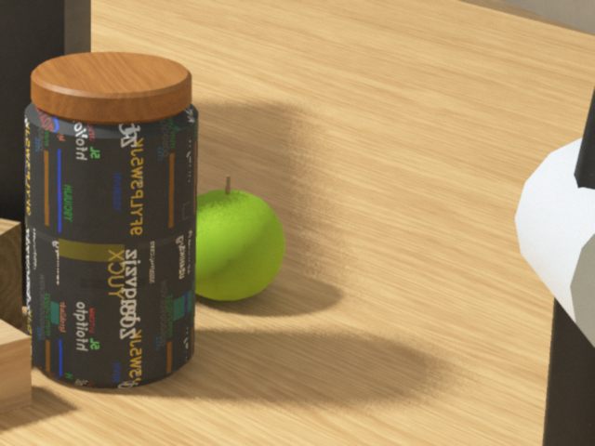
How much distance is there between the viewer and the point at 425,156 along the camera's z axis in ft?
4.401

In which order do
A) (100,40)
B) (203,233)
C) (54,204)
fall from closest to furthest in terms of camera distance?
(54,204)
(203,233)
(100,40)

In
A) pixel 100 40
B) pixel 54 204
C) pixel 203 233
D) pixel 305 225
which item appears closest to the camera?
pixel 54 204

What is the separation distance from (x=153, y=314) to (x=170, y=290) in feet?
0.046

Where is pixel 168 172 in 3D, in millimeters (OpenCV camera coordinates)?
(-59, -23, 954)

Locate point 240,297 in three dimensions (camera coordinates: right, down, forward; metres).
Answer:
(-0.030, 0.039, 1.083)

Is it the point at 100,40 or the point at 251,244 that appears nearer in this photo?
the point at 251,244

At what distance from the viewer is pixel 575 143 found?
0.759m

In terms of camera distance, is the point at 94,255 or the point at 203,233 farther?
the point at 203,233

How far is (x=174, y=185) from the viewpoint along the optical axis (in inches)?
37.75

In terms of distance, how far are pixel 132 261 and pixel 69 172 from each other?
0.051 meters

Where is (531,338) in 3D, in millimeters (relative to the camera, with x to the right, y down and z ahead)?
(120, 59, 1060)

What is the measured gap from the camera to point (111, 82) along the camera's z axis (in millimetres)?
951

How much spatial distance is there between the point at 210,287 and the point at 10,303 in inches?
4.14

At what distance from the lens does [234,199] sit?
3.535 ft

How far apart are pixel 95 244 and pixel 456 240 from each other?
0.304 m

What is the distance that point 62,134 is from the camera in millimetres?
940

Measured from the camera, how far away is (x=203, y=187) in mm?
1269

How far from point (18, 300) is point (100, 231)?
111 millimetres

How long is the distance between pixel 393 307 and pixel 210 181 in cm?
22.4

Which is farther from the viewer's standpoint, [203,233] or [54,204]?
[203,233]

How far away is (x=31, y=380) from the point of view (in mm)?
960

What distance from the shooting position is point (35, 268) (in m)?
0.977
